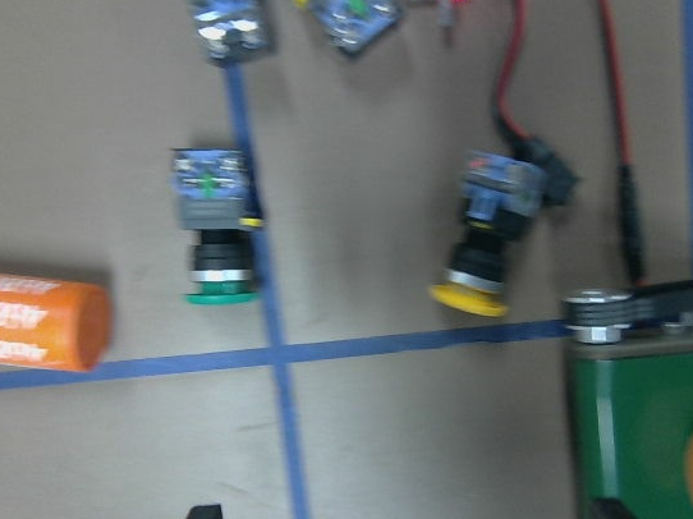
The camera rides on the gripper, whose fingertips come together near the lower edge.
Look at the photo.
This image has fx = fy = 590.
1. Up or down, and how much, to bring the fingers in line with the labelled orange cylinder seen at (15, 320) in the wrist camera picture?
up by 35 mm
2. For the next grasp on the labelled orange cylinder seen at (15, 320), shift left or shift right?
left
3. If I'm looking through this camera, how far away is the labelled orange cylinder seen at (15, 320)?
284 mm
